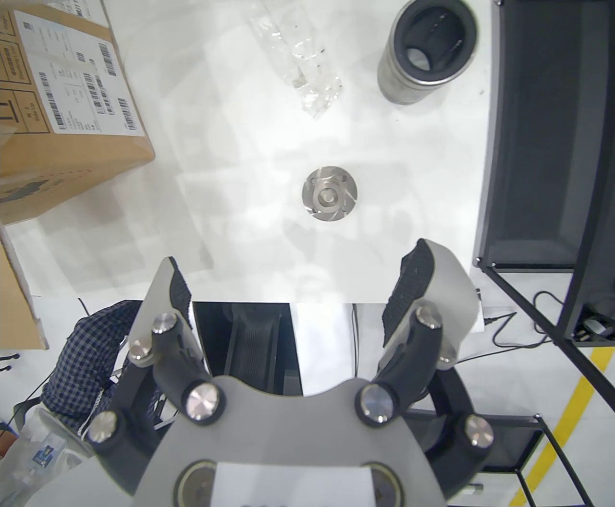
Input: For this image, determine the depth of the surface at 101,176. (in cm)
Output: 25.6 centimetres
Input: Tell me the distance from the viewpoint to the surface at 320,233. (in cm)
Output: 25.8 centimetres
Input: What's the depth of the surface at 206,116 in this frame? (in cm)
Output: 23.8 centimetres
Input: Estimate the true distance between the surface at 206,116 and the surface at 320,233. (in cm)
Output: 17.3 centimetres
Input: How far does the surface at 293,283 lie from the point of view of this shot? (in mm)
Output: 290 millimetres
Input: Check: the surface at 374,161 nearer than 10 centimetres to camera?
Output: no
